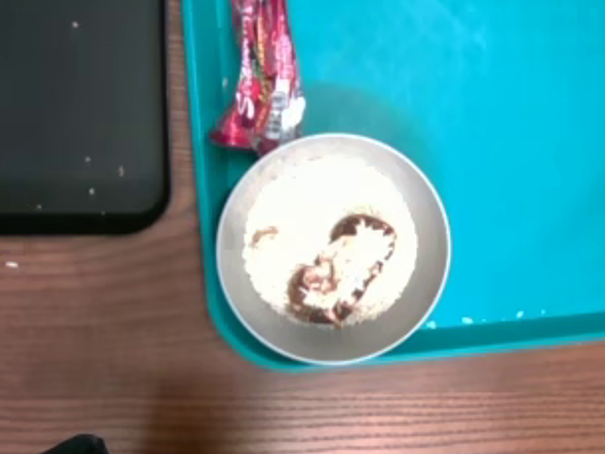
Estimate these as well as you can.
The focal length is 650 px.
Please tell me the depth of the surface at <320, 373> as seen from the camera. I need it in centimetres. Depth: 38.6 centimetres.
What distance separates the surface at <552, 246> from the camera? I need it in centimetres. About 38.4 centimetres.
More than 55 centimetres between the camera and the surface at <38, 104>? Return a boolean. False
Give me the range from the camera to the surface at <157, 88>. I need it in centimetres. It's roughly 36.9 centimetres from the lens.
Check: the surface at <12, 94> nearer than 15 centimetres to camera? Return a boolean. False
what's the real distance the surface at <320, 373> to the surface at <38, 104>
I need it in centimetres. They're about 21.1 centimetres apart.
